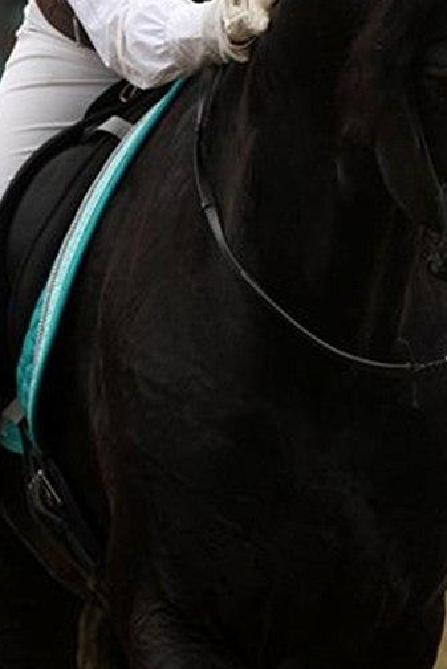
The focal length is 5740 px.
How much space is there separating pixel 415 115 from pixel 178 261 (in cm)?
137

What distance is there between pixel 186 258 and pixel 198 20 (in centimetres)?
56

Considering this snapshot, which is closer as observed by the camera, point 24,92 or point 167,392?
point 167,392

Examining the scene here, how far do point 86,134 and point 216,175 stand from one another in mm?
1219

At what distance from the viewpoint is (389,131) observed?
334 inches

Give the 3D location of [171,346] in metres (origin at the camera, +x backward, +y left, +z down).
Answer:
(-9.56, 0.09, 0.02)

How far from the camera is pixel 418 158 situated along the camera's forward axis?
836 cm

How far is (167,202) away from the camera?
991 centimetres

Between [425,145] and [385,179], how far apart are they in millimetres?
268

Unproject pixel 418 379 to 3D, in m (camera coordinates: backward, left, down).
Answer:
(-9.42, -0.32, 0.07)

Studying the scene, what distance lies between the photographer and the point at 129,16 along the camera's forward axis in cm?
957

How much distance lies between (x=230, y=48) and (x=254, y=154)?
0.29 m

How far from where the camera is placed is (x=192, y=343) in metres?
9.51

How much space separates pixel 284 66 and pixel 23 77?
2.10 m

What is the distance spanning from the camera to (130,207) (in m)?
10.2

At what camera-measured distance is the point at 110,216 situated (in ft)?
34.0

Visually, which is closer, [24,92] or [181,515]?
[181,515]

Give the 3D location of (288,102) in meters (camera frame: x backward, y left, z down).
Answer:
(-9.24, -0.10, -0.37)

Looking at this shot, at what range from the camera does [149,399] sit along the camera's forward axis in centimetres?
956

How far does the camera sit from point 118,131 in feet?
35.2
